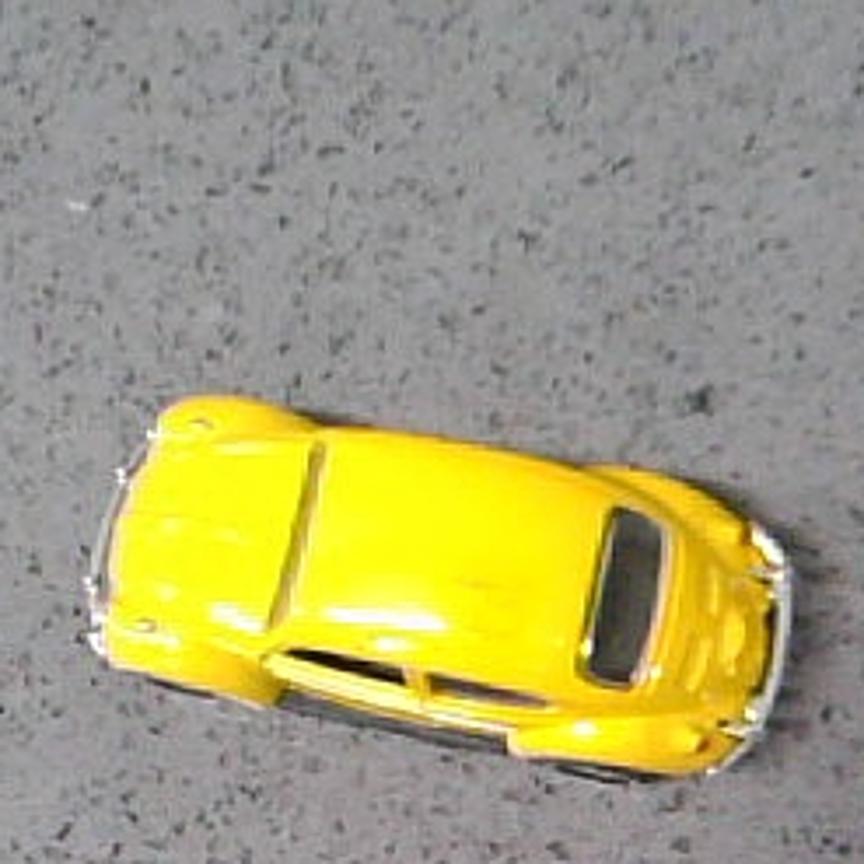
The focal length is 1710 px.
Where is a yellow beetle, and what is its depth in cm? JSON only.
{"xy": [582, 620], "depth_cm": 24.7}
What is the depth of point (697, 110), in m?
0.301
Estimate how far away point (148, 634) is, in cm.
27.0
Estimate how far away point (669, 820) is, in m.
0.273
